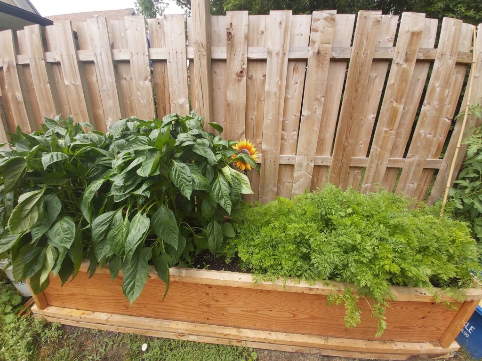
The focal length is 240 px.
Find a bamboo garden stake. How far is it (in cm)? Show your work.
Pixel: (461, 128)
Edge pixels: (441, 215), (476, 28)
Size in the image = sqrt((476 - 441)**2 + (215 - 28)**2) = 190 px
Physical size ~ 118.1 cm
Distance from the camera = focal length * physical size / size in the image = 240 * 118.1 / 190 = 149.2 cm
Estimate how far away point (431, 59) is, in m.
1.439
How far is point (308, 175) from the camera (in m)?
1.665
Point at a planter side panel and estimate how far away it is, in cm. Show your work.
Pixel: (249, 307)
Edge pixels: (44, 293), (446, 325)
Size in the image = sqrt((446 - 44)**2 + (325 - 293)**2) = 403 px
Physical size ~ 211.0 cm
Distance from the camera = focal length * physical size / size in the image = 240 * 211.0 / 403 = 125.7 cm
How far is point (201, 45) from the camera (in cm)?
141.5
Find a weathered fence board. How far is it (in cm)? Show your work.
Pixel: (274, 101)
Edge pixels: (265, 202), (279, 11)
Size in the image = sqrt((279 - 265)**2 + (202 - 11)**2) = 192 px
Physical size ~ 121.5 cm
Distance from the camera = focal length * physical size / size in the image = 240 * 121.5 / 192 = 151.9 cm
